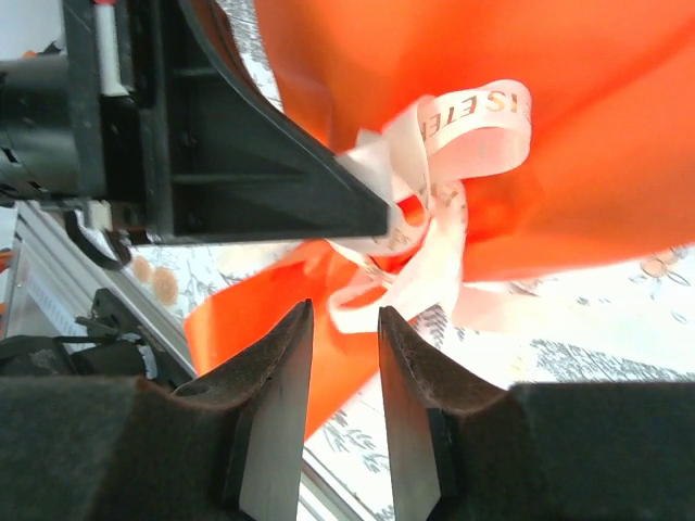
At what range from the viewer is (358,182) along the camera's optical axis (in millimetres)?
159

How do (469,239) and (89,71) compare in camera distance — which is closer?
(89,71)

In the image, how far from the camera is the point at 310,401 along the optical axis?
0.269m

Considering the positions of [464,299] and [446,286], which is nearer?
[446,286]

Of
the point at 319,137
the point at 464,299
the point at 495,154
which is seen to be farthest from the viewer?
the point at 464,299

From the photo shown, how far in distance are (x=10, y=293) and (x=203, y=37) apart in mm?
666

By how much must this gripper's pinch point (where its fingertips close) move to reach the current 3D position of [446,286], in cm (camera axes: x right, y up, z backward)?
(4.6, 0.7, -4.3)

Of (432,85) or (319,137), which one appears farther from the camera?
(319,137)

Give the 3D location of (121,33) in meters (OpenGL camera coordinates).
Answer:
(-0.074, 0.073, -0.137)

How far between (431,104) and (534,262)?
3.31 inches

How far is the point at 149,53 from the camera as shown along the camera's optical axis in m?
0.144

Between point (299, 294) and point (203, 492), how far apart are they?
0.241m

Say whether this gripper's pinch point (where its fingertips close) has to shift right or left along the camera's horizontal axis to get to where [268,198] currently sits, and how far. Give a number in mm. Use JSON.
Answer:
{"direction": "left", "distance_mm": 29}

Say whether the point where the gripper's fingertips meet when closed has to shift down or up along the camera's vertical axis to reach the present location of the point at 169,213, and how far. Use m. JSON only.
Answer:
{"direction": "up", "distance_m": 0.035}

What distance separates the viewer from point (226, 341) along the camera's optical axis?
0.274m

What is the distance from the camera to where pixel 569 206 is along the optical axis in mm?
172

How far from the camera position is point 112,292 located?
1.578 feet

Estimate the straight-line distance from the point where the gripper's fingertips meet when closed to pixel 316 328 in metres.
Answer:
0.109

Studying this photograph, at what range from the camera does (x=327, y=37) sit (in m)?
0.191

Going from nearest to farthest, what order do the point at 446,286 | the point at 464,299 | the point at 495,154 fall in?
the point at 495,154
the point at 446,286
the point at 464,299

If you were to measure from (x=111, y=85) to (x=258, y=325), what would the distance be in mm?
178

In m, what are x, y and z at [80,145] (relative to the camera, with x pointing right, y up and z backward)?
(-0.088, 0.037, -0.139)

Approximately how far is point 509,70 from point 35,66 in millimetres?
194

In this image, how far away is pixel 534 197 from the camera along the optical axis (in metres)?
0.175

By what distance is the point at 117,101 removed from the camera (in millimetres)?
143

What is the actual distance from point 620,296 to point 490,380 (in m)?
0.090

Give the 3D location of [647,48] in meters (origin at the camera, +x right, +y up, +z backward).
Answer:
(0.118, 0.083, -0.167)
